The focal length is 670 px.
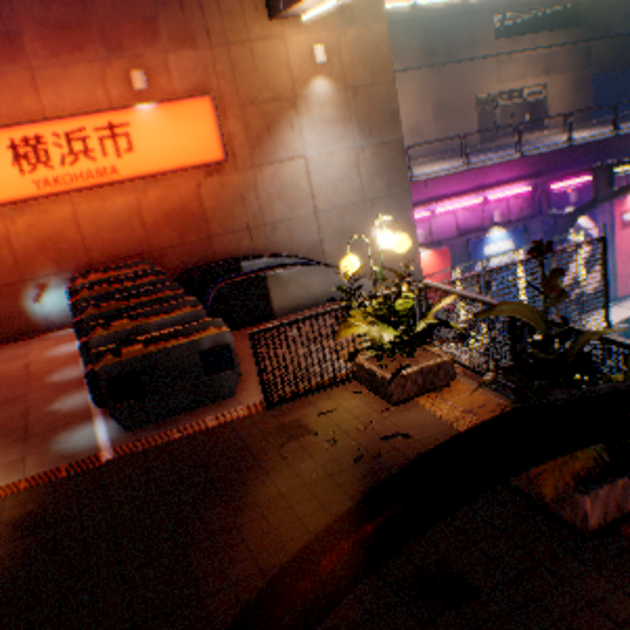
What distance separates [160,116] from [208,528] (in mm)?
12080

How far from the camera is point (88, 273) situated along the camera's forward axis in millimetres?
16397

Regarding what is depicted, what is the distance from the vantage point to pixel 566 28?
50242 mm

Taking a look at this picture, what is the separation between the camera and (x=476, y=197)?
25.1m

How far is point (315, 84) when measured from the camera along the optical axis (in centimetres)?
1794

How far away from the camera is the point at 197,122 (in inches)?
665

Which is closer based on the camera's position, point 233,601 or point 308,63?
point 233,601

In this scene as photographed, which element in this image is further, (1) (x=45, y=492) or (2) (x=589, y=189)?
(2) (x=589, y=189)

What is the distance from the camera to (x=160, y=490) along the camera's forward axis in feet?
26.3

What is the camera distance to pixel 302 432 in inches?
345

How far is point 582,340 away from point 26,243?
45.5 feet

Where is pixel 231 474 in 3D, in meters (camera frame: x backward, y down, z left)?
(-8.06, 1.93, 0.98)

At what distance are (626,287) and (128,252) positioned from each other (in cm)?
2193

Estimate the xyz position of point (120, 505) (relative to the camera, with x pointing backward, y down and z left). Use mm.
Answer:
(-7869, 2231, 2232)

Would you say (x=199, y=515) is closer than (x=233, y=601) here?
No

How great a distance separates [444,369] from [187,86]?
11.1 metres

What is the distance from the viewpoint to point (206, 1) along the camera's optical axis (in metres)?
16.6

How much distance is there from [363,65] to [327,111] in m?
1.60

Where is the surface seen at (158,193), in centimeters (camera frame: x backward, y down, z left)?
(-1706, -296, 382)

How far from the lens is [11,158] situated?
1562 cm

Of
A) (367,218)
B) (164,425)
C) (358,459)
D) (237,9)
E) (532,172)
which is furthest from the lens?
(532,172)

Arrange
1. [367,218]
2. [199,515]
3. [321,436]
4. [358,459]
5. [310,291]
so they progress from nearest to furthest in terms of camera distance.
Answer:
[199,515] → [358,459] → [321,436] → [310,291] → [367,218]

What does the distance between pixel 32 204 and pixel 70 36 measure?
385cm
